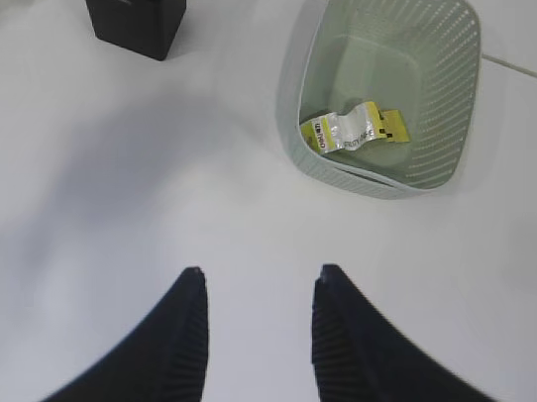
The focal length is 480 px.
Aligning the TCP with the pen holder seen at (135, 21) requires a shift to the left.
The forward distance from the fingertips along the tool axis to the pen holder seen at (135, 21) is 37.0 cm.
